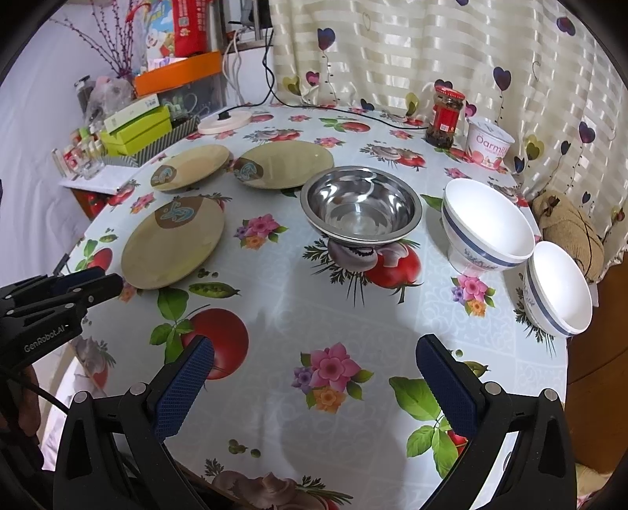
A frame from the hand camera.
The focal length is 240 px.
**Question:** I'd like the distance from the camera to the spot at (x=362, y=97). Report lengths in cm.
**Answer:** 52.0 cm or so.

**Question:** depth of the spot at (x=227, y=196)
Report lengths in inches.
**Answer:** The spot at (x=227, y=196) sits about 12.3 in away.

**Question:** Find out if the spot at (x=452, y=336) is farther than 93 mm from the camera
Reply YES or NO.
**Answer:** YES.

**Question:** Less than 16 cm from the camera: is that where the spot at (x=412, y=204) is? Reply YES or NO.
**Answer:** NO.

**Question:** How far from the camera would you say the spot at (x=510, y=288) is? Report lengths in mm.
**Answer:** 212 mm or so.

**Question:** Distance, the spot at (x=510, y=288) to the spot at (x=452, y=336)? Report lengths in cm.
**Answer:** About 11.2 cm.

